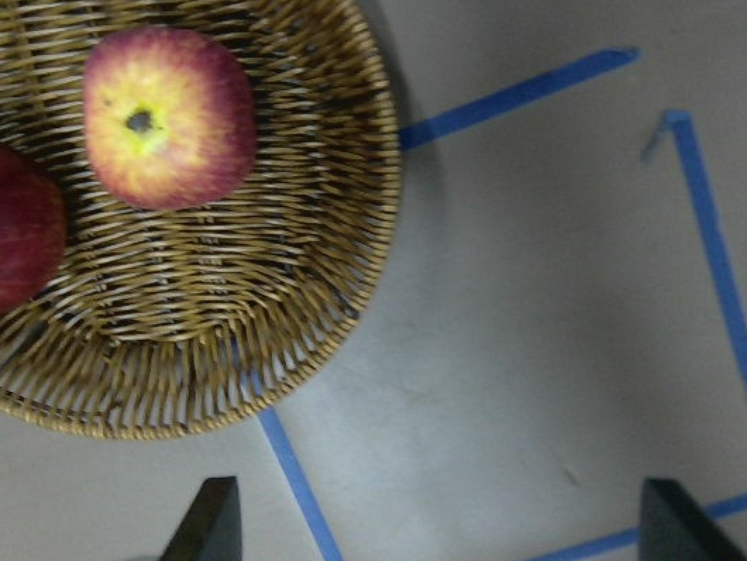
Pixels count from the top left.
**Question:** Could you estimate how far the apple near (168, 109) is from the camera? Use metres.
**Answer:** 0.222 m

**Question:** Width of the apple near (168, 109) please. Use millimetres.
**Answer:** 59 mm

